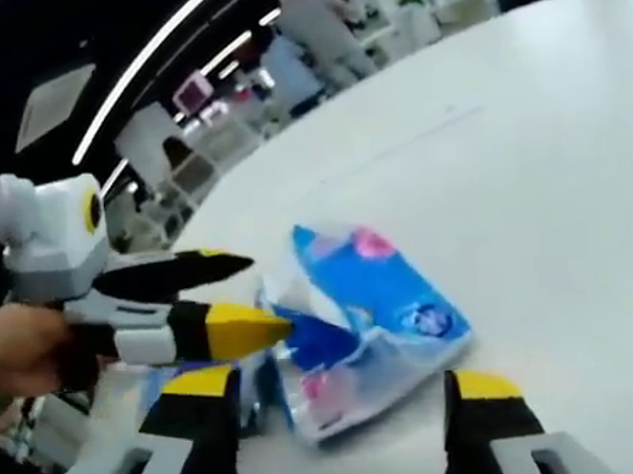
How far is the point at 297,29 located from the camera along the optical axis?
2.056 m

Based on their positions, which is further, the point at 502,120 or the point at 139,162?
the point at 139,162

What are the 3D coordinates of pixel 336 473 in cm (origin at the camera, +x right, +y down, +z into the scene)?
(0.8, 12.2, 12.3)

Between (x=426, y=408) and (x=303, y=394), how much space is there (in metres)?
0.062

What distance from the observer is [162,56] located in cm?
420.6

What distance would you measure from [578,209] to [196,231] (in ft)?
2.367

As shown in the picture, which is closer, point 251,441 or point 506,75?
point 251,441

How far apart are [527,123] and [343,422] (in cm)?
28.6

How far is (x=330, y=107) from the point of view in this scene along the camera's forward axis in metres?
0.779

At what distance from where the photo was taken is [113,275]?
0.178m

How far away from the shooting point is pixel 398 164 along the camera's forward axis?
31.5 centimetres

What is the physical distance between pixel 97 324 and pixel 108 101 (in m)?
5.053

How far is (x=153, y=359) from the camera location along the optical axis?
127 millimetres

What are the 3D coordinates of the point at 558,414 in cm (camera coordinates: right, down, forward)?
(9.8, 7.4, 8.0)

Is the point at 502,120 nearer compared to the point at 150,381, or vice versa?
the point at 502,120

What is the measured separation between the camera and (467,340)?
13.6 cm

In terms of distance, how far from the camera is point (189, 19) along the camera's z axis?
376.3 centimetres
